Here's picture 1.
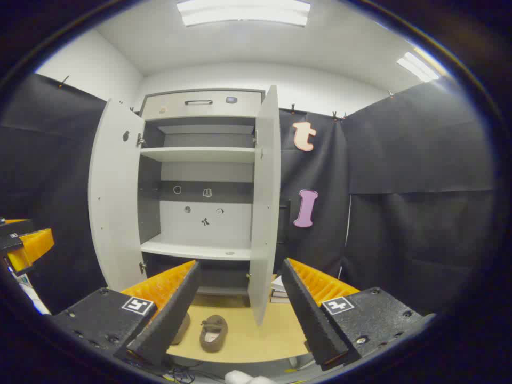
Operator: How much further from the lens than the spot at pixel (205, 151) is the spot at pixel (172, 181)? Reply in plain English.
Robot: Along the optical axis, the spot at pixel (172, 181) is offset behind the spot at pixel (205, 151) by 220 mm.
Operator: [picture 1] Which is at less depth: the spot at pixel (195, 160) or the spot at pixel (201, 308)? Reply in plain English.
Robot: Checking the spot at pixel (195, 160) against the spot at pixel (201, 308), the one with less depth is the spot at pixel (201, 308).
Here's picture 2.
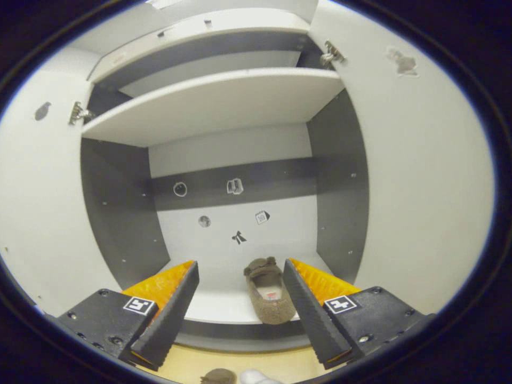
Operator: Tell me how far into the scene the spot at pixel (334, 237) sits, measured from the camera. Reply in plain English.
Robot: Measured from the camera, the spot at pixel (334, 237) is 362 mm away.
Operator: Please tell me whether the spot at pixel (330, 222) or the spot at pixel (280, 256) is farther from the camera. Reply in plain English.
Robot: Between the spot at pixel (330, 222) and the spot at pixel (280, 256), the object deeper in the scene is the spot at pixel (280, 256).
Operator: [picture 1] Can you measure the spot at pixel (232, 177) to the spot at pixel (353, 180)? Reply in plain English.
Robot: Between the spot at pixel (232, 177) and the spot at pixel (353, 180), the distance is 972 mm.
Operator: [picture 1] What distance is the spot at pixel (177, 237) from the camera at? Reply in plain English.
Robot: The range from the camera to the spot at pixel (177, 237) is 807 mm.
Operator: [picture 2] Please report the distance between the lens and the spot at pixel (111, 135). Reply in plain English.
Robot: The camera's distance to the spot at pixel (111, 135) comes out to 252 mm.
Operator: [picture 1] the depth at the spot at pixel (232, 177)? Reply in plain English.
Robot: Seen from the camera, the spot at pixel (232, 177) lies at a depth of 932 mm.
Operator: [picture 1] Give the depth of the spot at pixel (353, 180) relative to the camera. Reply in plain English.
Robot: The camera is separated from the spot at pixel (353, 180) by 1224 mm.
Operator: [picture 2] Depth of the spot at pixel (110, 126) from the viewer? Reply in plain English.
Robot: The distance between the lens and the spot at pixel (110, 126) is 209 mm.
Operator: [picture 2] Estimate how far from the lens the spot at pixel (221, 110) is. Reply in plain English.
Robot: The camera is separated from the spot at pixel (221, 110) by 294 mm.
